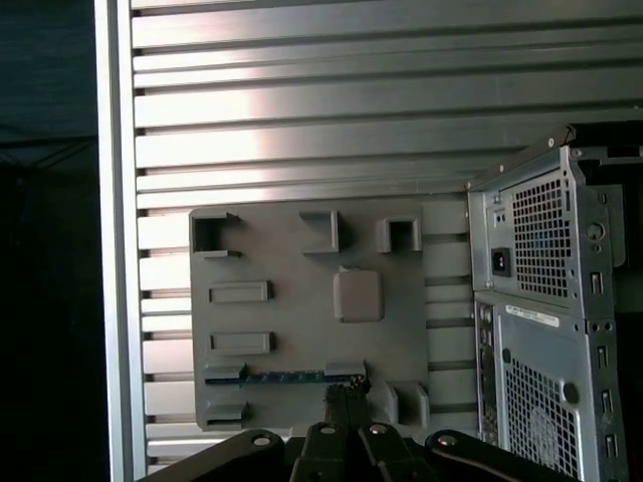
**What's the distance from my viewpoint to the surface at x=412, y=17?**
38.2 cm

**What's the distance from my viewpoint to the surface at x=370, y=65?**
38.2 cm

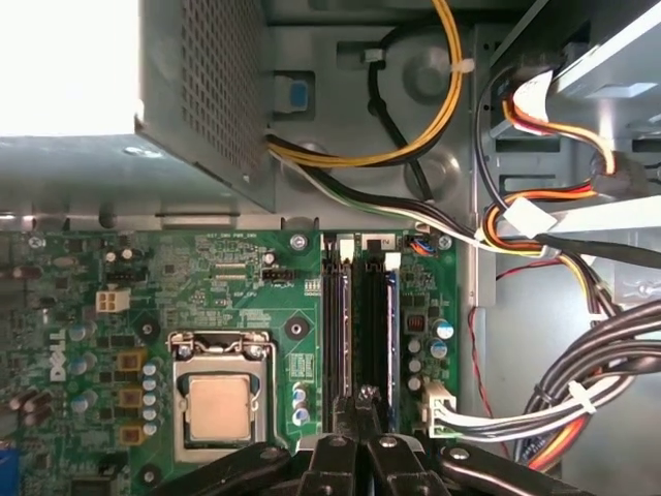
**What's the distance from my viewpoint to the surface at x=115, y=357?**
20.4 cm

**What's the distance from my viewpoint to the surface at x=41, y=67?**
6.3 cm

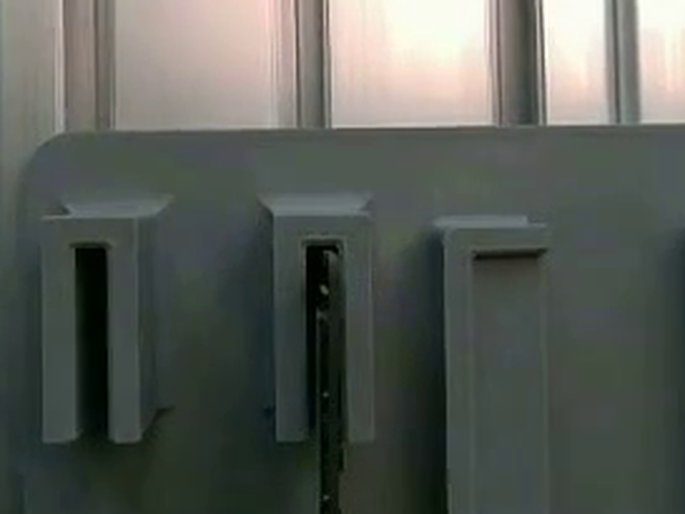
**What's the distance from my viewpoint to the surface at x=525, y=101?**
18.9 cm

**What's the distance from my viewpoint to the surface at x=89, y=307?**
15.9 cm

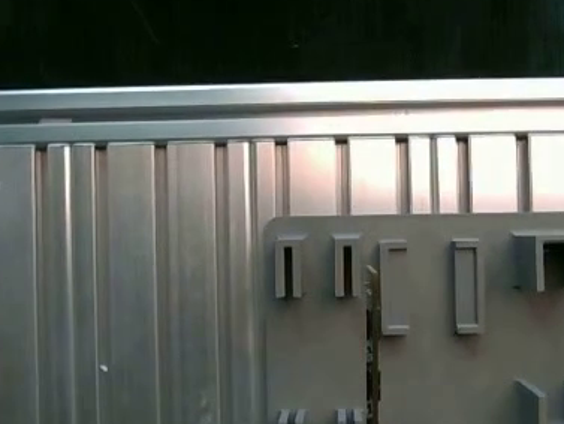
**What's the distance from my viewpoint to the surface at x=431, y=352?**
37.3 cm

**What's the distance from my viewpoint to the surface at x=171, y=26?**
125.6 cm

